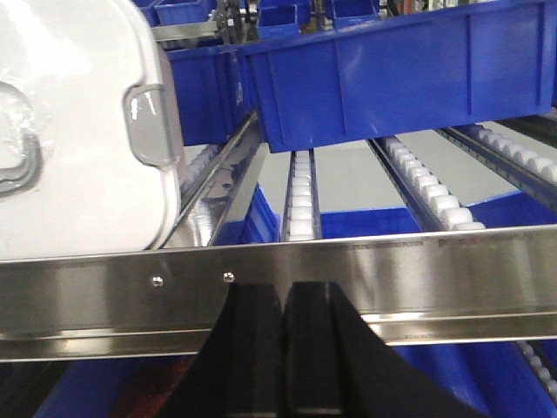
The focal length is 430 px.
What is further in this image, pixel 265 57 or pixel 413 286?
pixel 265 57

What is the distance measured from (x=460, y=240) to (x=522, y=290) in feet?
0.21

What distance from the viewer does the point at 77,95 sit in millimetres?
341

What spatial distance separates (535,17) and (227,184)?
471 millimetres

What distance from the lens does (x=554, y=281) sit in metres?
0.32

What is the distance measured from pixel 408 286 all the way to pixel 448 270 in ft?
0.10

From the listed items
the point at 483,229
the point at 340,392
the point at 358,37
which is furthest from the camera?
the point at 358,37

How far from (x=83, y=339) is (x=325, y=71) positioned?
18.52 inches

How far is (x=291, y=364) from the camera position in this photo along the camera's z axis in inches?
3.32

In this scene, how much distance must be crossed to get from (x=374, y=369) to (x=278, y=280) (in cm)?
25.4

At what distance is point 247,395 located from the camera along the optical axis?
0.07 m

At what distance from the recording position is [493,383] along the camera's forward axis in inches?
29.19

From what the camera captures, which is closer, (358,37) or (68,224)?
(68,224)

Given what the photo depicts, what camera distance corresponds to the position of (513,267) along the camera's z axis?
316 mm

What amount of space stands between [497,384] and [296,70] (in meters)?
0.62

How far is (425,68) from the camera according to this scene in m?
0.63

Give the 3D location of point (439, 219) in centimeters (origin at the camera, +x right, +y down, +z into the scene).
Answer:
(15.0, 2.3, 40.2)

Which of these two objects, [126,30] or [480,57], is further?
[480,57]

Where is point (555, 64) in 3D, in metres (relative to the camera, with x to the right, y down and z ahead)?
(0.395, -0.184, 0.618)

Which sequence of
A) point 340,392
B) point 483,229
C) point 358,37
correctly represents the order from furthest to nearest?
point 358,37, point 483,229, point 340,392

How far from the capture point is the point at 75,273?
0.34 m

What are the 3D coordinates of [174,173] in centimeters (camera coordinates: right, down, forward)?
(-8.4, -1.6, 35.0)

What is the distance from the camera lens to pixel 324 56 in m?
0.63
